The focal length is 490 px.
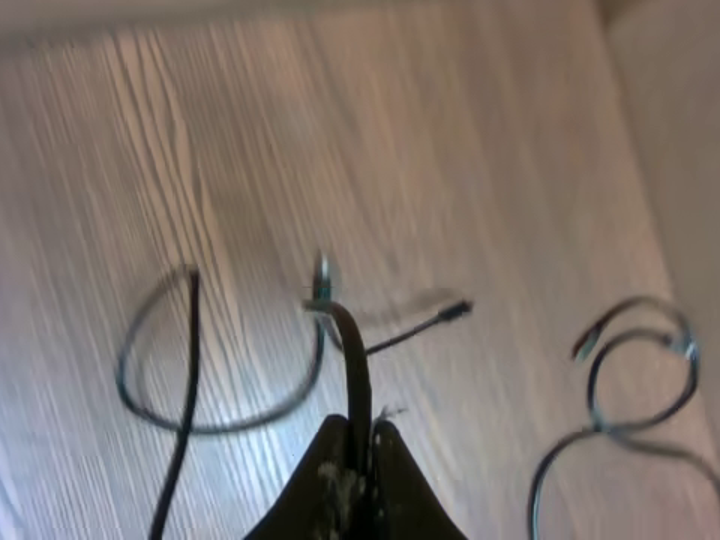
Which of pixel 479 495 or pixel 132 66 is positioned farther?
pixel 479 495

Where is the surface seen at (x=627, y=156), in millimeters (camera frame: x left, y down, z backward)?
(-246, -104, -441)

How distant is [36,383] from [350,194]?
0.804 feet

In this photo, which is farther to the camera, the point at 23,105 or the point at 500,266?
the point at 500,266

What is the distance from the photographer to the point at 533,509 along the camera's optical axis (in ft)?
1.31

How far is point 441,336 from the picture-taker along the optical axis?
0.39m

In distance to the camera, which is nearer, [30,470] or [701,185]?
[30,470]

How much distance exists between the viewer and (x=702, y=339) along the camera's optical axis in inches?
17.02

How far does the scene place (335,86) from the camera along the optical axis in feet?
1.22

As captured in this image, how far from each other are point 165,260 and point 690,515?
1.666 feet

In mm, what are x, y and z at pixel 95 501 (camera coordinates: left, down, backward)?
(172, 151, -317)

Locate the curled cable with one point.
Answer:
(636, 374)

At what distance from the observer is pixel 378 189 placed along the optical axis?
0.38m

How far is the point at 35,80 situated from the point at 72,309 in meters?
0.15

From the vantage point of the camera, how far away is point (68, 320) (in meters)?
0.32

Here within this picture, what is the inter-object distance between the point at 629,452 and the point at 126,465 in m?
0.41

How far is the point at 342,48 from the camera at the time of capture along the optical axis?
1.232ft

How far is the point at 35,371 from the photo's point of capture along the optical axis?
31.1 centimetres
